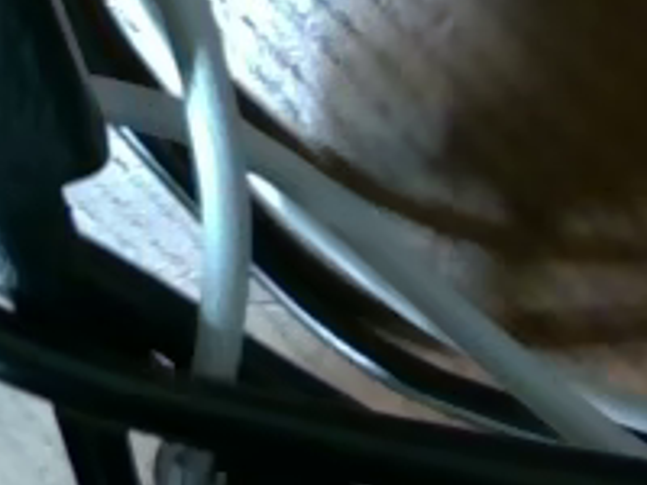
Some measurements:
distance from camera to pixel x=616, y=172: 0.107 metres
pixel x=515, y=266 camera depth: 0.115 metres
pixel x=373, y=376 depth estimate: 0.124 metres
farther one between pixel x=541, y=160 and pixel x=33, y=224: pixel x=541, y=160
pixel x=33, y=224 to pixel x=373, y=376 straight line: 0.056 metres
depth of pixel x=331, y=137: 0.114 metres
